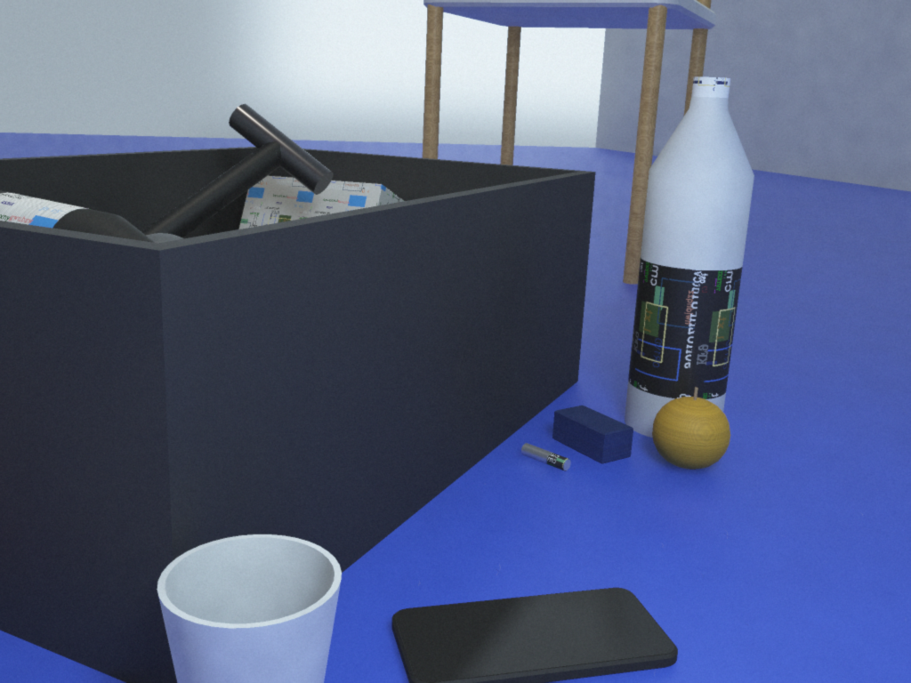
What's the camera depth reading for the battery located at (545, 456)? roughly 72.7 cm
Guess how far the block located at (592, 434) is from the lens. roughly 74.1 cm
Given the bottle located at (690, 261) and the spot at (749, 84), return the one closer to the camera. the bottle located at (690, 261)
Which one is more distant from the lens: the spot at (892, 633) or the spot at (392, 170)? the spot at (392, 170)
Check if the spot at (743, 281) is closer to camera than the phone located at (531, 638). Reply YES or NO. NO
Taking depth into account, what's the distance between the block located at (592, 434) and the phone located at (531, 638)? roughly 28.3 cm
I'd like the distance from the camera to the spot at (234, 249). roughly 41.4 cm
